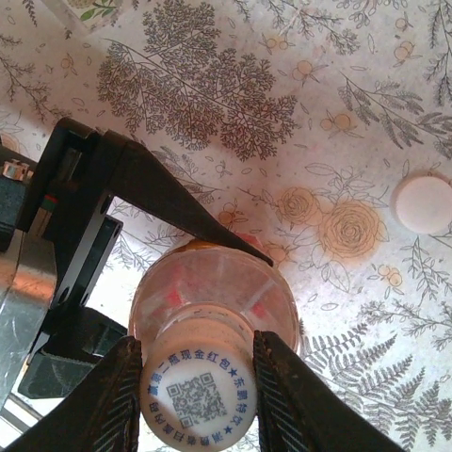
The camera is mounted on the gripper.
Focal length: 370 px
Pushing the loose round white cap at pixel (424, 201) to the round white screw cap at pixel (197, 381) moves it, in depth from the camera, closer
The loose round white cap at pixel (424, 201), as compared with the round white screw cap at pixel (197, 381), is found further to the right in the image.
The round white screw cap at pixel (197, 381) is the target; the vertical direction the loose round white cap at pixel (424, 201) needs to travel in the image is down.
